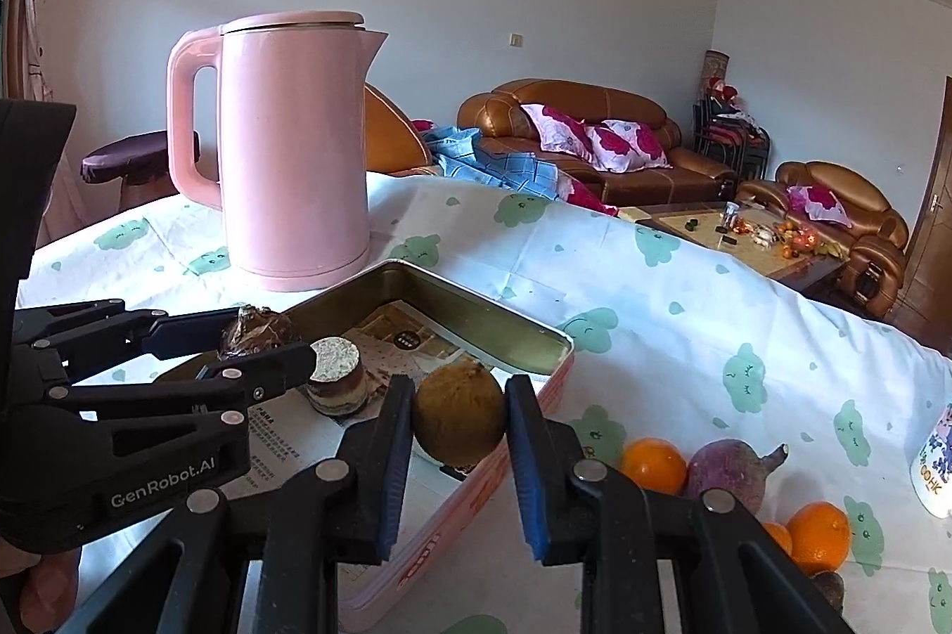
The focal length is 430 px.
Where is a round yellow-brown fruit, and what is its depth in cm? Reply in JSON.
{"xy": [460, 402], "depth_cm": 10.5}
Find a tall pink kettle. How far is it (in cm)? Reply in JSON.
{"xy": [292, 199], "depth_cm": 32.2}
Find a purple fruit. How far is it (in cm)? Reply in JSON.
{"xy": [730, 466], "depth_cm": 16.9}
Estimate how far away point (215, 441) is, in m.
0.10
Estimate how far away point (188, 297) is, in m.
0.32
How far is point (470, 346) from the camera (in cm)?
30.3
